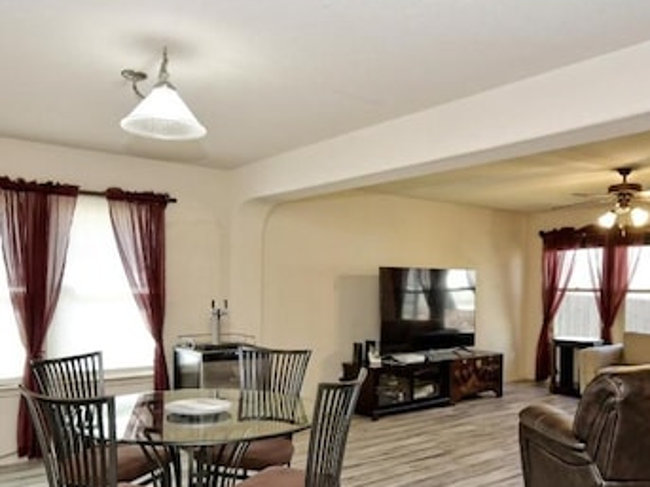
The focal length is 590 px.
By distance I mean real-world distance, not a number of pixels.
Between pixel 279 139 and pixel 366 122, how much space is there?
83 centimetres

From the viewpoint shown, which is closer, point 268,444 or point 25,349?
point 268,444

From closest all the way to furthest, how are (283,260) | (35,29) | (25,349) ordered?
(35,29) < (25,349) < (283,260)

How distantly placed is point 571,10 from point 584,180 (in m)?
3.93

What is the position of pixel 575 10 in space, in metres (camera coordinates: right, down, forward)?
(1.05, -0.96, 2.49)

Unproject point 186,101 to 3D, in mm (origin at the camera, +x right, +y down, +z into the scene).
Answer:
(-854, -878, 3876)

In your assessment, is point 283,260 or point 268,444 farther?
point 283,260

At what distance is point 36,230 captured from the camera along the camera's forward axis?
486cm

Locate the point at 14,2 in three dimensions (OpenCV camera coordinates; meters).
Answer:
(-1.27, -0.98, 2.63)

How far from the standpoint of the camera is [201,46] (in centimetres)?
302

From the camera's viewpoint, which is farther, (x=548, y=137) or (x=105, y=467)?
(x=548, y=137)

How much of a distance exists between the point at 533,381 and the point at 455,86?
6284 millimetres

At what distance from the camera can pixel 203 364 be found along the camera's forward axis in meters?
4.99

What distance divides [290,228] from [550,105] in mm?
3677

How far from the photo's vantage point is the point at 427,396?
6771 millimetres

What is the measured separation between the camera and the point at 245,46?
3.00 meters

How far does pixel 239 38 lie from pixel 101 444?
74.6 inches

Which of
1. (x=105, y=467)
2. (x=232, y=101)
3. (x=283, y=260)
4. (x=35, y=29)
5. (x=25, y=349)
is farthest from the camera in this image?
(x=283, y=260)

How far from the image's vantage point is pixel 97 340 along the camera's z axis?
518 cm

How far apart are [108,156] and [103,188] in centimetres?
29

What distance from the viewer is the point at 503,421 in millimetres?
6039

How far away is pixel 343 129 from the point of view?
446 cm

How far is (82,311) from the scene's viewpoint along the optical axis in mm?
5134
